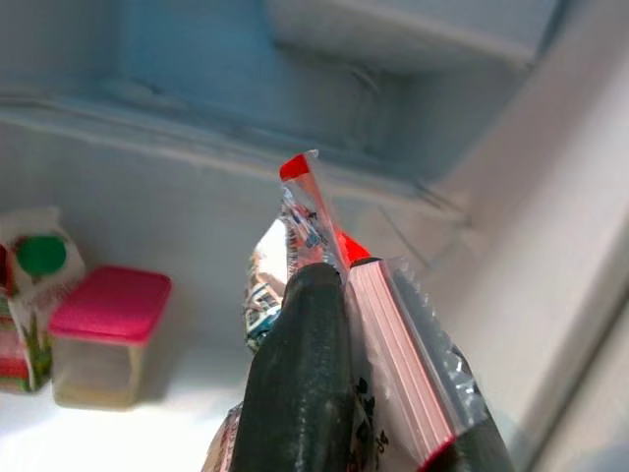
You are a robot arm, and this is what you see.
Q: At what distance from the camera does the small carton @ (30, 285) appear?
A: about 26.4 cm
Q: Out of the spot at pixel (509, 103) and the spot at pixel (436, 16), which one is the farther away?
A: the spot at pixel (509, 103)
Q: Estimate the distance between the camera and the spot at pixel (588, 282).
A: about 18.0 cm
Q: Which would the camera see as farther away: the spot at pixel (150, 420) or the spot at pixel (613, 256)?
A: the spot at pixel (150, 420)
